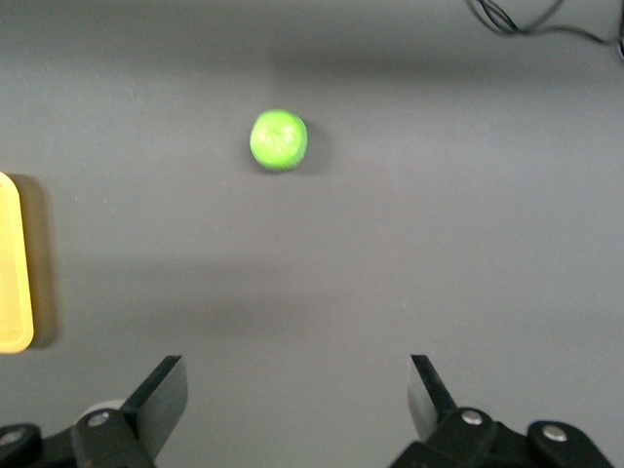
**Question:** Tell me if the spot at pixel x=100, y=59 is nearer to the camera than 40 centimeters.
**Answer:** no

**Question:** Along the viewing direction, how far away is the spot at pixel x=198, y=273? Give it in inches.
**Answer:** The depth is 21.5 inches.

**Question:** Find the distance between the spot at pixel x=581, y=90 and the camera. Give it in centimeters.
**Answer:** Roughly 50.0 centimeters from the viewpoint.

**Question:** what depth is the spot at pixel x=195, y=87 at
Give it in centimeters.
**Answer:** Its depth is about 50.4 centimeters.

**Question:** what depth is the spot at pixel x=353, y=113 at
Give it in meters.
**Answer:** Looks like 0.508 meters.

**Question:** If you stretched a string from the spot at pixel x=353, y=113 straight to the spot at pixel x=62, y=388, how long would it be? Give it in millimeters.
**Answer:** 602 millimeters

